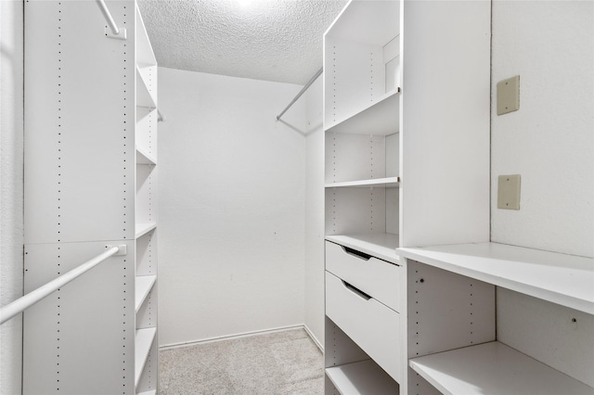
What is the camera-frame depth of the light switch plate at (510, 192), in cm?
96.1
